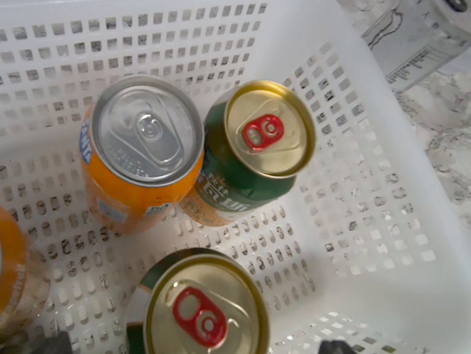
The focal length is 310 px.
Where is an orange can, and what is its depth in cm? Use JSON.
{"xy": [140, 131], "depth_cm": 14.7}
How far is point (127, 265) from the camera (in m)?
0.24
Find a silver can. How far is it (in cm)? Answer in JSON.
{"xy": [433, 26], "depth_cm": 20.0}
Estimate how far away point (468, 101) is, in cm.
41.4
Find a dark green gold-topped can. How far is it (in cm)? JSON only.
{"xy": [196, 311], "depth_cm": 13.1}
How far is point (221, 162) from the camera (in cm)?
16.6
